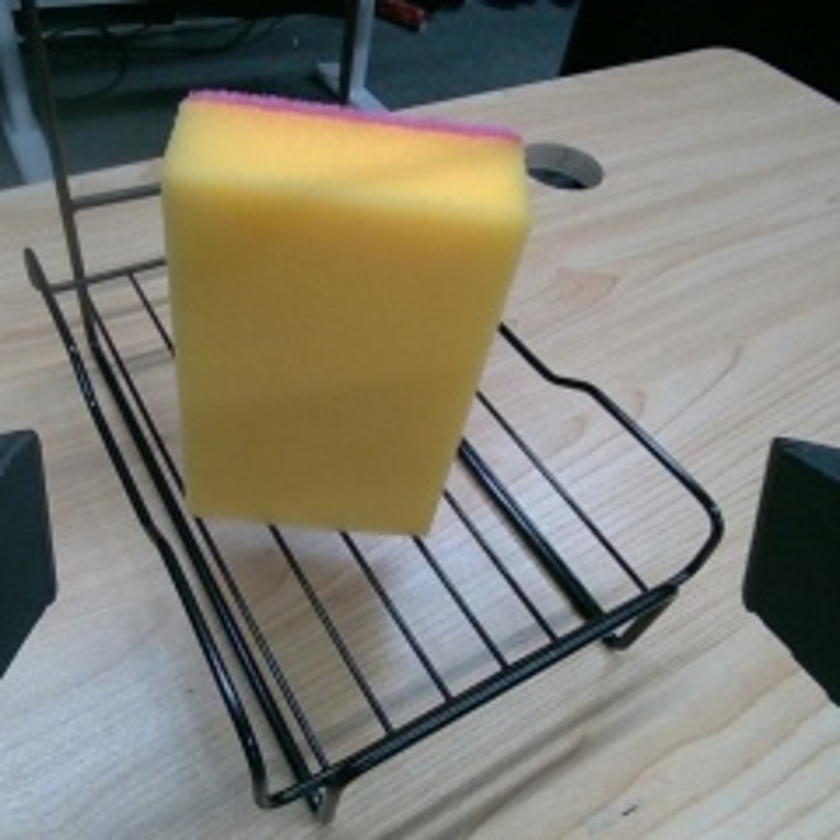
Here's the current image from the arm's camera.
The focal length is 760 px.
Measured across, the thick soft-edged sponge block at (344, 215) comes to 66 millimeters.
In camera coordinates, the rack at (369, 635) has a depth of 236 millimeters.
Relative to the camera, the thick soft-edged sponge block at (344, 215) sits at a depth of 140 millimeters.
